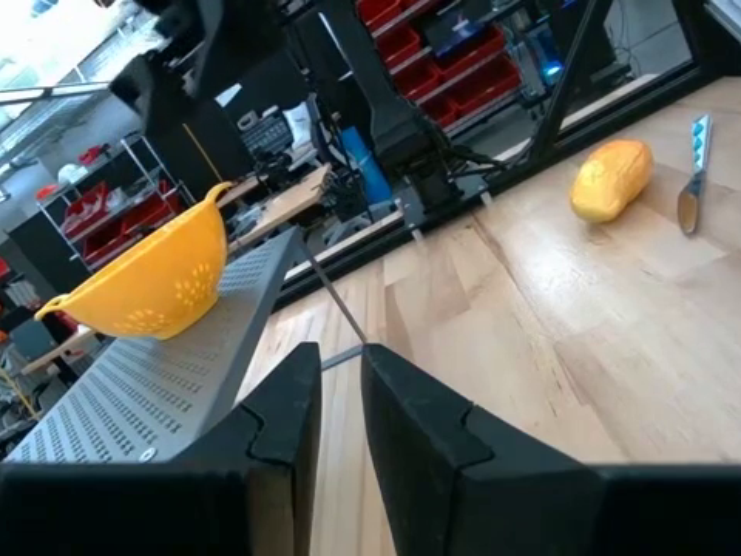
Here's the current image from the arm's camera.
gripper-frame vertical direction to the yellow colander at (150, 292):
down
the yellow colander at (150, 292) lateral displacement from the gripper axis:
left by 11.7 centimeters
